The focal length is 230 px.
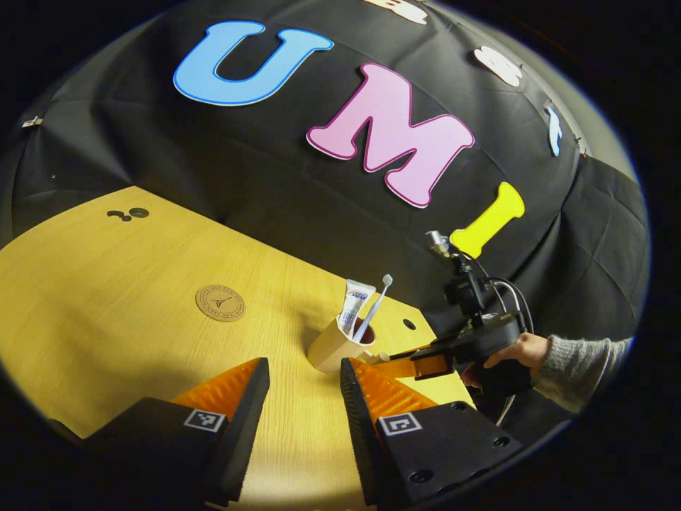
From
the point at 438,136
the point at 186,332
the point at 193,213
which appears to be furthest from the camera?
the point at 193,213

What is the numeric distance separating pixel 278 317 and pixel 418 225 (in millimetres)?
467

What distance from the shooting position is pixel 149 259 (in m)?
0.320

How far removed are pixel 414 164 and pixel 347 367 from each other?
545 mm

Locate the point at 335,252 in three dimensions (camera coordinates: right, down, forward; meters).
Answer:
(-0.015, -0.011, 0.673)

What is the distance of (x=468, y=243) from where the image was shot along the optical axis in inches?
25.99

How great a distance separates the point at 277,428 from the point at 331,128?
63.4 cm

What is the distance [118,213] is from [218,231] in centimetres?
29.4

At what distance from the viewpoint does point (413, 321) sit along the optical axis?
29.74 inches

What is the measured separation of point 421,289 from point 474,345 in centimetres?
60.5

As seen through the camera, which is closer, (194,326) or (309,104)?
(194,326)

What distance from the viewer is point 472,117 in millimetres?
437

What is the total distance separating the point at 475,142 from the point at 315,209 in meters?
0.515

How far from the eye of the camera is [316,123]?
43.1cm

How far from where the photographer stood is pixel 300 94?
381mm

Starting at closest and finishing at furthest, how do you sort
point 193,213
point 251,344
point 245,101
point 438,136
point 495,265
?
point 251,344 → point 245,101 → point 438,136 → point 193,213 → point 495,265

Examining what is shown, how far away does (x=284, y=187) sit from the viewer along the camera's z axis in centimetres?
52.8

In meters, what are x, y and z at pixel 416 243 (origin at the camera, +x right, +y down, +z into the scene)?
(0.230, -0.041, 0.661)

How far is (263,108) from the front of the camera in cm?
38.8

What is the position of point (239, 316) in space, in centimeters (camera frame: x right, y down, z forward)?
(-17.6, 12.2, 35.8)

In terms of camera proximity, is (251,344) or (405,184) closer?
(251,344)

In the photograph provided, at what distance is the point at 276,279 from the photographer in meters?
0.534
